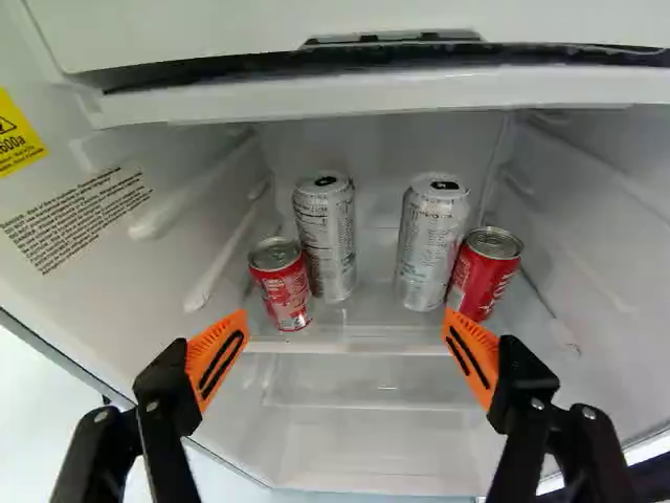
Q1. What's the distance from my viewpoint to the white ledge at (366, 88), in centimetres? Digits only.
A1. 12.9

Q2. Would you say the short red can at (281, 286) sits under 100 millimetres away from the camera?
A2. no

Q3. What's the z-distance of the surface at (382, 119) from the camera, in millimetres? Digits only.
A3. 375

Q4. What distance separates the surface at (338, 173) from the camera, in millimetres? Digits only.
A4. 272

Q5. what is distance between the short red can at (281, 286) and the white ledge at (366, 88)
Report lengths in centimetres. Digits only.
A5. 18.6

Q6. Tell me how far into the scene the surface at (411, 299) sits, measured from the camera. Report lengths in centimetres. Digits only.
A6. 30.5

